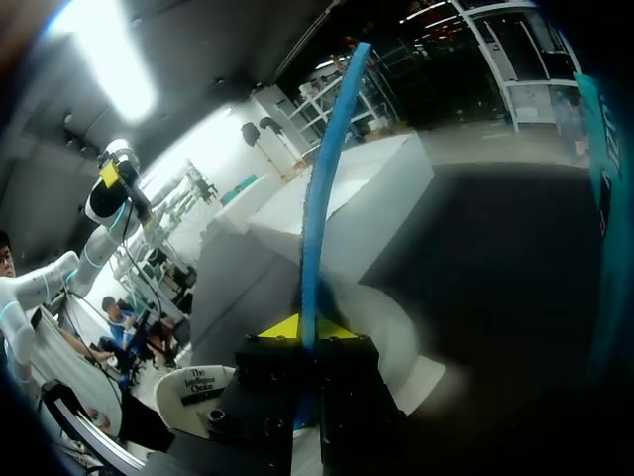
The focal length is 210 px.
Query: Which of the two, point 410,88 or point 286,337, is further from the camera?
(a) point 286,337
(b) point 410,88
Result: b
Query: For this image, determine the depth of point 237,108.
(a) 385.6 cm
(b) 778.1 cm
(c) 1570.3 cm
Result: a
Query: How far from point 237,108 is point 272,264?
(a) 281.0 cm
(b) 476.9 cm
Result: b
